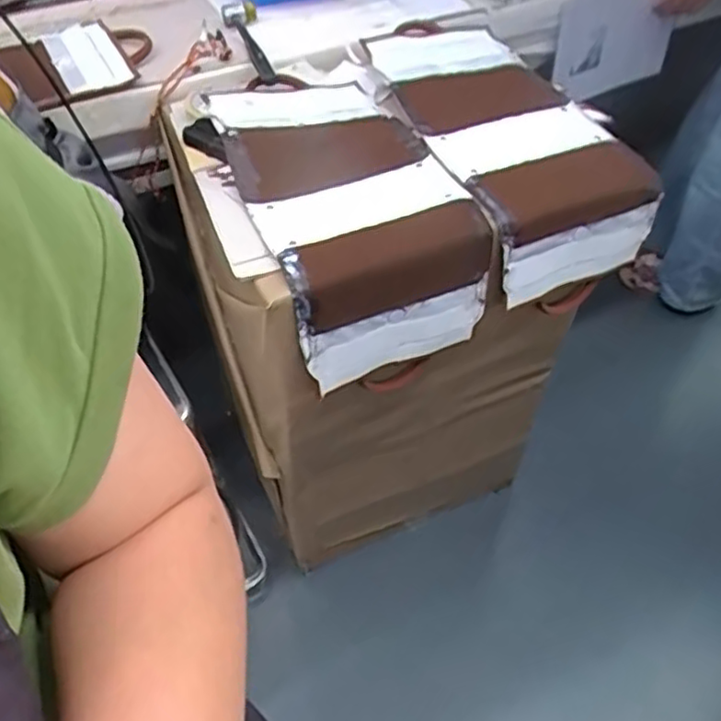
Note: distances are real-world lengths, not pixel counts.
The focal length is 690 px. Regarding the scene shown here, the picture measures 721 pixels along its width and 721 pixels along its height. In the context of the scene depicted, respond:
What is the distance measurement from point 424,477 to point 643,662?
55.0cm

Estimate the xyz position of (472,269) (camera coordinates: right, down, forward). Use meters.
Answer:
(0.132, -0.107, 0.816)

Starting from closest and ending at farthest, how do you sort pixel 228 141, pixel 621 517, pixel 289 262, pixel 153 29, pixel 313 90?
pixel 289 262, pixel 228 141, pixel 313 90, pixel 153 29, pixel 621 517

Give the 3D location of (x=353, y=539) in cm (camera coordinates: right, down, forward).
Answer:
(-1.2, 32.4, 124.7)

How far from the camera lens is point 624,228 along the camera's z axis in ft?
2.85

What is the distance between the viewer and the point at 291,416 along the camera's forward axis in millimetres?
865

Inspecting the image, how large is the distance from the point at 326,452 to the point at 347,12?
0.67m

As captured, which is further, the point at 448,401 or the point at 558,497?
the point at 558,497

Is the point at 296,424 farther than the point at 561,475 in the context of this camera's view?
No

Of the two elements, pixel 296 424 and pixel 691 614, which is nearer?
pixel 296 424

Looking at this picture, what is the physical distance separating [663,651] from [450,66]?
3.620 ft

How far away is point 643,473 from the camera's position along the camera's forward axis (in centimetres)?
161.4

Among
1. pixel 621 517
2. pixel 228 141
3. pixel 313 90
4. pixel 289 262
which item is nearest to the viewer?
pixel 289 262

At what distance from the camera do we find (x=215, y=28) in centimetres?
100.9

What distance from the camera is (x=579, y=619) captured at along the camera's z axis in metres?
1.36

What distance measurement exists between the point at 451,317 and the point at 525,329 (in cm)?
15.9

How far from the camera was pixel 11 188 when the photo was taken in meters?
0.21

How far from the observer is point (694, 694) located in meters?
1.20

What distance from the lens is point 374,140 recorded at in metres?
0.89

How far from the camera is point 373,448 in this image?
1.06 meters

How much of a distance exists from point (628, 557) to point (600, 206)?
91.1cm

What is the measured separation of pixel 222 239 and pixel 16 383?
599 mm

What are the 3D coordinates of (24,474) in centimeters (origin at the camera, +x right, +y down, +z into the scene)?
(-10.3, 3.5, 21.1)
